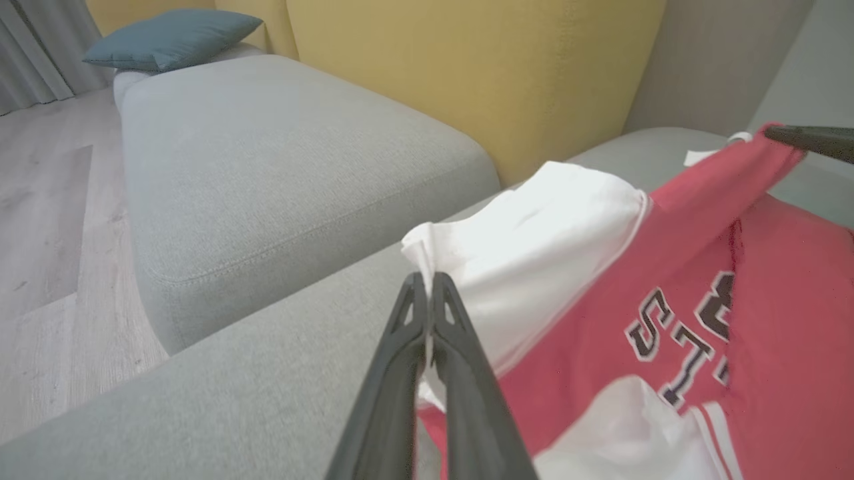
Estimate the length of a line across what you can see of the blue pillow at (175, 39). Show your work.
Physical size: about 65.5 cm
Opposite edges: (82, 60), (262, 20)
Apparent size = sqrt((262 - 82)^2 + (60 - 20)^2) = 184 px
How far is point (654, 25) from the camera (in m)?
0.55
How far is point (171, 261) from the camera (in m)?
0.37
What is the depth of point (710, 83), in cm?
56.7
